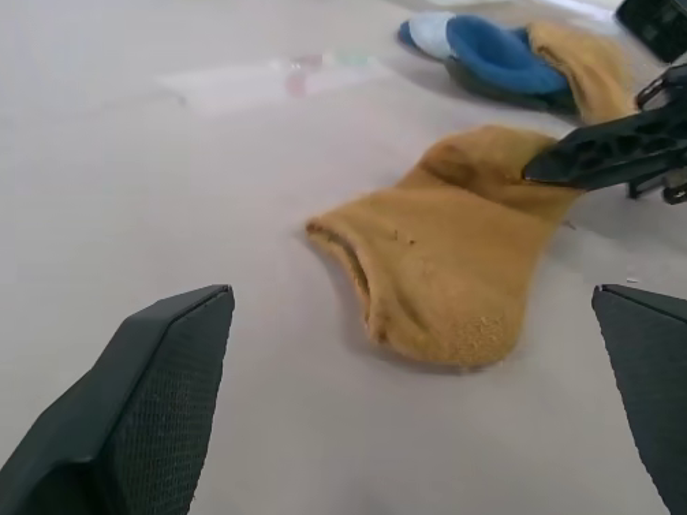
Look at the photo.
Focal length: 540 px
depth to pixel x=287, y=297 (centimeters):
18.7
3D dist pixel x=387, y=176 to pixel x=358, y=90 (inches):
4.7
